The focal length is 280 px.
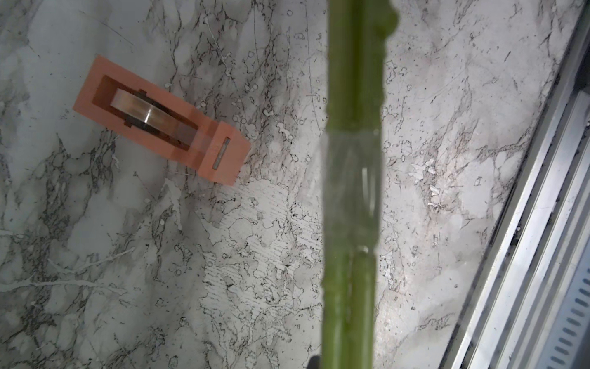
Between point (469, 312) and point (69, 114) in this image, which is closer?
point (469, 312)

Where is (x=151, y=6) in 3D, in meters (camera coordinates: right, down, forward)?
(-0.126, -0.149, 0.286)

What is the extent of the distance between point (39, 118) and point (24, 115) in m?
0.012

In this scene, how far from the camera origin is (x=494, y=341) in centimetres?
25.5

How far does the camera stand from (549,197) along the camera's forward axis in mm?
262

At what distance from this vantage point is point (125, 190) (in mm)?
277

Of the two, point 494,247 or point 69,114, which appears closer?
point 494,247

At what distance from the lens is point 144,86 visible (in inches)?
8.86

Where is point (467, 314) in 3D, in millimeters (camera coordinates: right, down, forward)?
(180, 127, 258)

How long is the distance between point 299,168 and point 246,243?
8.5 centimetres

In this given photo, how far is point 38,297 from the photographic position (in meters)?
0.274

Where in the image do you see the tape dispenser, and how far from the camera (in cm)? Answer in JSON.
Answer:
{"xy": [161, 121], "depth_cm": 22.4}

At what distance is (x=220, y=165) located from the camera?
0.742ft

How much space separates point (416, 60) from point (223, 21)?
18.8 centimetres

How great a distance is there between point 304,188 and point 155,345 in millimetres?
198

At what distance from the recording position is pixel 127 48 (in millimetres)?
284

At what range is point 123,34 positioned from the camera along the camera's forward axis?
28.5cm
